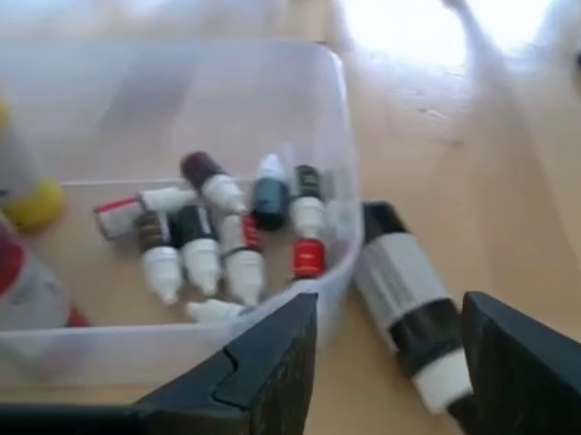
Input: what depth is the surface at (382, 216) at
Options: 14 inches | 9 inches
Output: 9 inches
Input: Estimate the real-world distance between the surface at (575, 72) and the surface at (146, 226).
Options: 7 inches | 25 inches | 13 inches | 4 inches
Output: 13 inches
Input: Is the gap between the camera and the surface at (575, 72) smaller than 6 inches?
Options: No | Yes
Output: No
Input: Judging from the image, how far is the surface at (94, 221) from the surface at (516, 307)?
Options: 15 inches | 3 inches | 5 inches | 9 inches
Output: 9 inches
